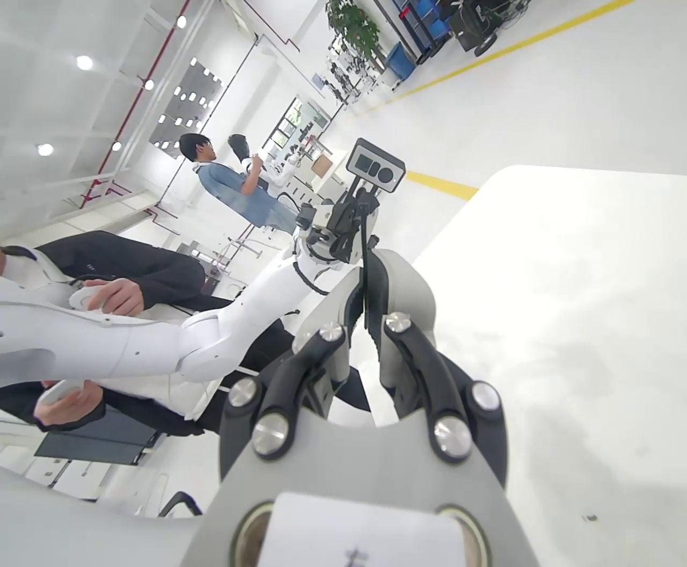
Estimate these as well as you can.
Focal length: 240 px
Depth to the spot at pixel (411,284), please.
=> ~10.0 cm
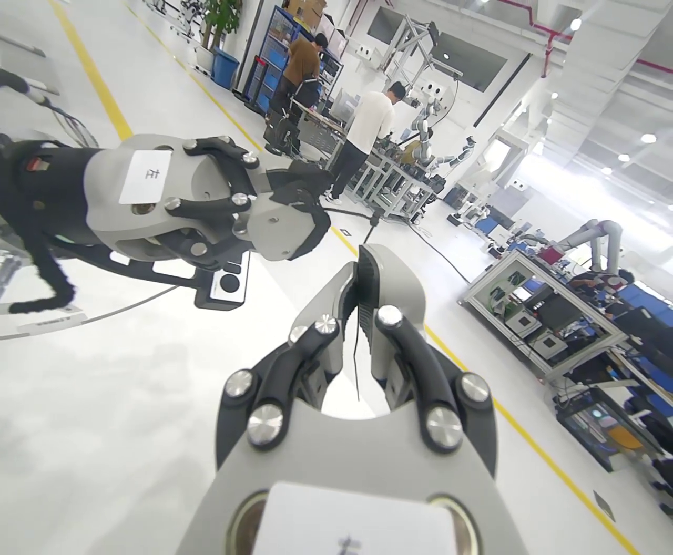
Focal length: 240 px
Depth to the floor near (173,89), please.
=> ~294.8 cm
